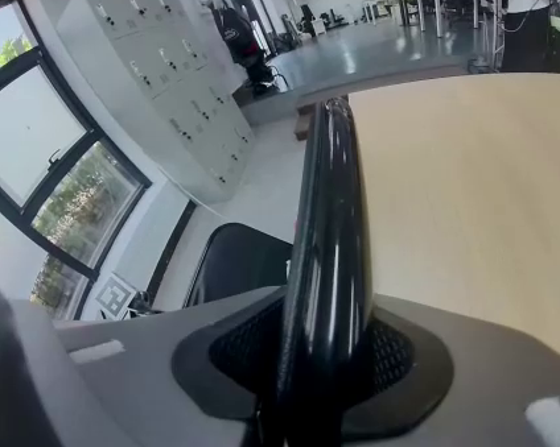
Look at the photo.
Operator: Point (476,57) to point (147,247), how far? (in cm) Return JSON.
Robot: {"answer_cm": 338.9}
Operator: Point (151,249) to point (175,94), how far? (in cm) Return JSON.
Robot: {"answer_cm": 119.2}
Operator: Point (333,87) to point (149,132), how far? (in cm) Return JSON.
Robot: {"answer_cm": 167.0}
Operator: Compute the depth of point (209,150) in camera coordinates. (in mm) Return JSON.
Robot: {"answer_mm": 1481}
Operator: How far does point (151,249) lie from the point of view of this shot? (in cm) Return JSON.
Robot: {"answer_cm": 154.9}
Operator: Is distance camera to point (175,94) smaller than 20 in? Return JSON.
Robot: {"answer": false}
